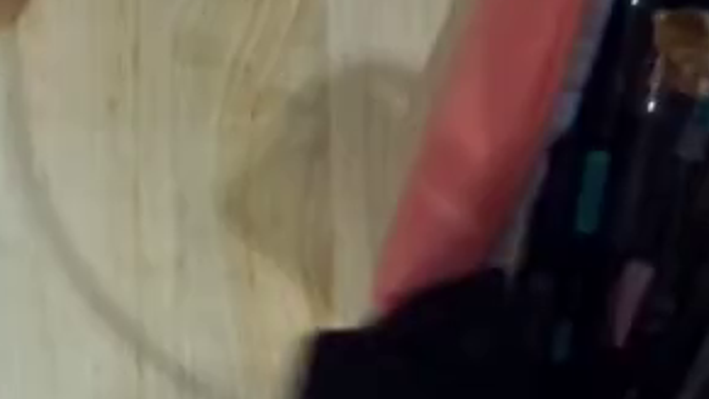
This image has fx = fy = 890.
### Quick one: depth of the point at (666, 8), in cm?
around 21.9cm

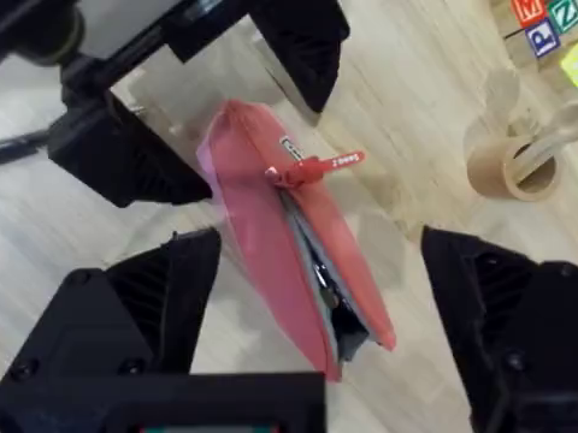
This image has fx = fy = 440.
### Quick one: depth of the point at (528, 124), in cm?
around 42.1cm

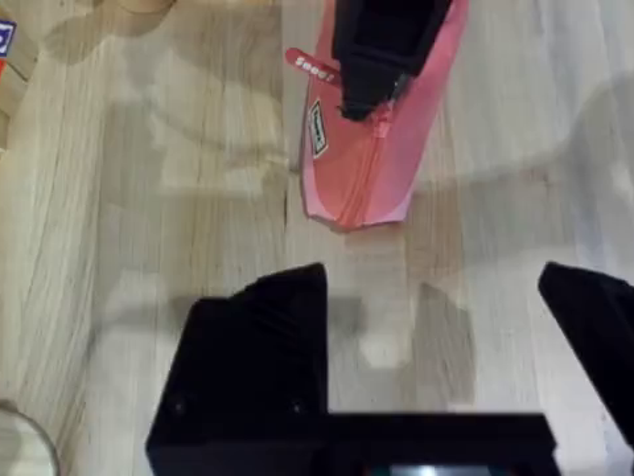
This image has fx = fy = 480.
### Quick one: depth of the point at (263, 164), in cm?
around 37.4cm

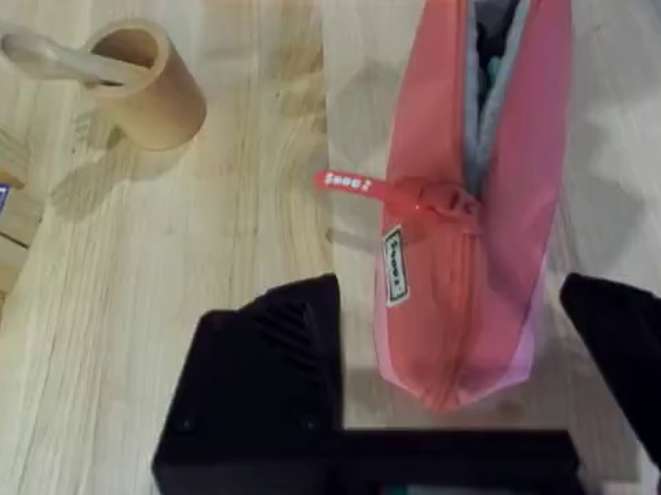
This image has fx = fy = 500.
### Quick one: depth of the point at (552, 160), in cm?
around 23.3cm

